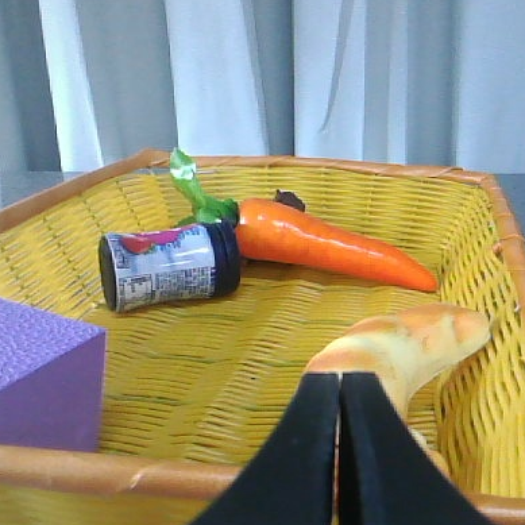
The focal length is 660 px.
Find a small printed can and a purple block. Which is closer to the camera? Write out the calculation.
Small printed can: at (190, 261), depth ≈ 40.1 cm
Purple block: at (6, 371), depth ≈ 22.9 cm
Depths: 22.9 < 40.1
Answer: purple block
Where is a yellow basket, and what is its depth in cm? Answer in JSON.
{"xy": [203, 374], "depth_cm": 34.6}
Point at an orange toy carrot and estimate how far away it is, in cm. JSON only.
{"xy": [275, 232], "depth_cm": 43.4}
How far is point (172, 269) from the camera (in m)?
0.395
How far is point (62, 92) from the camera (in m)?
0.733
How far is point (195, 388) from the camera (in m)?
0.335
